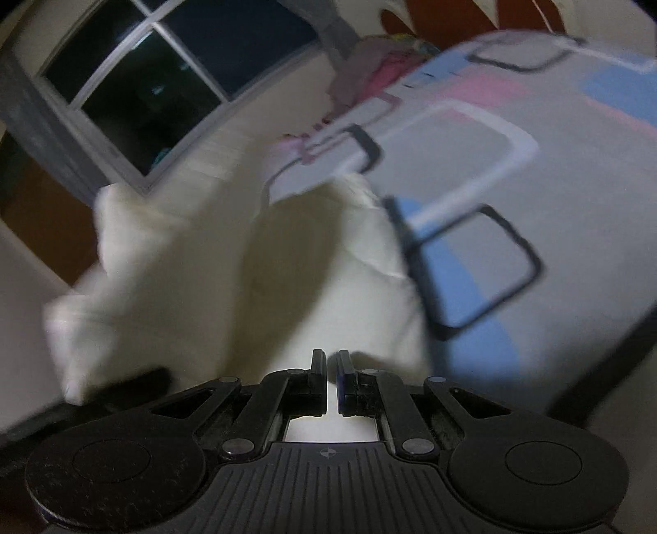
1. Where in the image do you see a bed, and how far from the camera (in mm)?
column 575, row 173, 224 millimetres
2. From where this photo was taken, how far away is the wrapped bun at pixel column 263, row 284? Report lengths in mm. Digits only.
No wrapped bun in this image
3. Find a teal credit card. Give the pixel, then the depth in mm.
Not in view
